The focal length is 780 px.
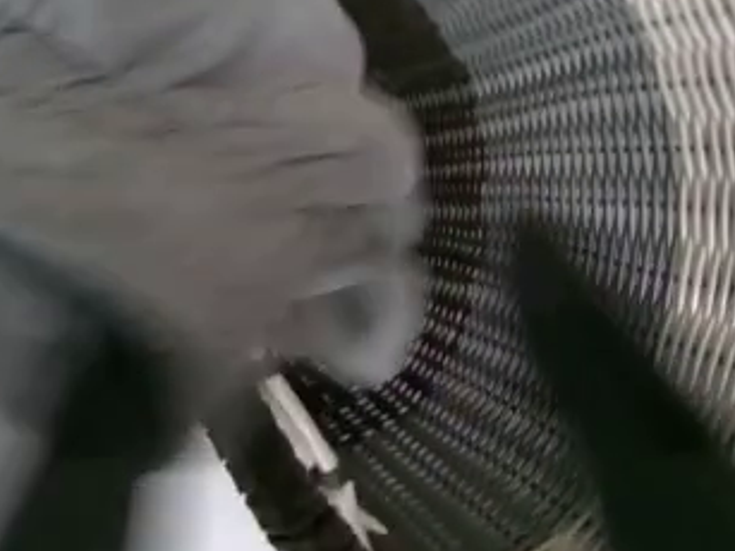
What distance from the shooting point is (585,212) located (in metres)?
0.509

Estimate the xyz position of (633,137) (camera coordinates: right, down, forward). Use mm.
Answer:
(152, -81, 463)

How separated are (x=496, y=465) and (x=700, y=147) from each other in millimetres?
234

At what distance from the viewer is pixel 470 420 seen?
56.4 centimetres

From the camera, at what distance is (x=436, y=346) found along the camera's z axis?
24.00 inches

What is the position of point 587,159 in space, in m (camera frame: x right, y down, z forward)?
(0.135, -0.073, 0.495)

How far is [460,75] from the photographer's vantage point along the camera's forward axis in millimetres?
542

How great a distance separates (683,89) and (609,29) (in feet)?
0.167

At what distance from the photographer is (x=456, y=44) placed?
1.724 feet

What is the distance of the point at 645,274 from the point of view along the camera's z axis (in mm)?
481

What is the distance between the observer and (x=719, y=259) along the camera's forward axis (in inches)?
17.38

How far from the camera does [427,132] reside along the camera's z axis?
1.918 ft

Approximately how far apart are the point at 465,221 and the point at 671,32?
0.222 m

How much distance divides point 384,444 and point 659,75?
1.027 feet

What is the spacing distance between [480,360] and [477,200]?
0.117m

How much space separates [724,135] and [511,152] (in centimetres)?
15.2

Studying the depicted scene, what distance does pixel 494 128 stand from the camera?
1.793 feet

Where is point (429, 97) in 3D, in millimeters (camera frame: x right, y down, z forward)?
(43, -131, 566)
